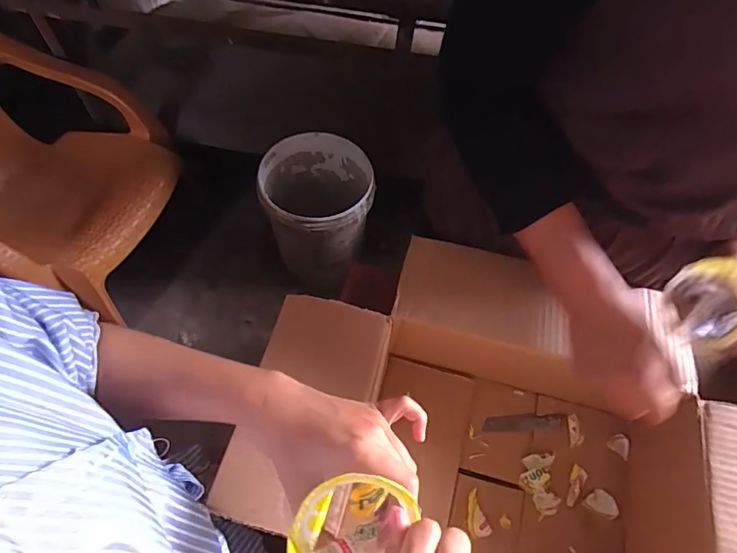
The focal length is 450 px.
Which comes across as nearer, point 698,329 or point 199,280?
point 698,329

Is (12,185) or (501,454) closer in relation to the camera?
(501,454)

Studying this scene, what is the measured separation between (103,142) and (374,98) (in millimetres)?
768

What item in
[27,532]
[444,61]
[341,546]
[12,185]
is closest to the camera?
[27,532]

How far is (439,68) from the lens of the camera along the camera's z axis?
103.6cm

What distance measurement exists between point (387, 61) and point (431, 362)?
2.541ft

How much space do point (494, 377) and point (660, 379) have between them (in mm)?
239

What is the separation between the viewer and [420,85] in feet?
3.59

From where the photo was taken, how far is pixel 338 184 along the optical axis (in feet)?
4.48

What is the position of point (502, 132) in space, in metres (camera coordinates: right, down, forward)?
(0.333, -0.357, 1.127)

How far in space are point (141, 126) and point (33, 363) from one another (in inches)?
45.73

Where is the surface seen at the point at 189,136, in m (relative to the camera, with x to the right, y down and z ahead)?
(-0.606, -0.474, 1.539)

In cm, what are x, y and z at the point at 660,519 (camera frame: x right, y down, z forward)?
(33.0, 27.4, 51.3)

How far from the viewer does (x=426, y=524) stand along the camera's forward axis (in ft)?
0.85

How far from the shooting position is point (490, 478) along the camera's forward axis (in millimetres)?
546

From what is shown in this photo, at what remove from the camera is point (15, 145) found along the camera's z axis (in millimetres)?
1219

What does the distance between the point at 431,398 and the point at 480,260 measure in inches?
7.39

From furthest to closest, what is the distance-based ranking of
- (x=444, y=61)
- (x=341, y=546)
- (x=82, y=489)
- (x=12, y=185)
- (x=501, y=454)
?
(x=12, y=185)
(x=444, y=61)
(x=501, y=454)
(x=341, y=546)
(x=82, y=489)

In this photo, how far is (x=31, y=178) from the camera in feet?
3.93

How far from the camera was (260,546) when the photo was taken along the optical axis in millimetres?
446

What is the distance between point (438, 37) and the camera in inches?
38.72

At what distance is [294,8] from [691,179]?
5.924ft

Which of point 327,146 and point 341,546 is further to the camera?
point 327,146
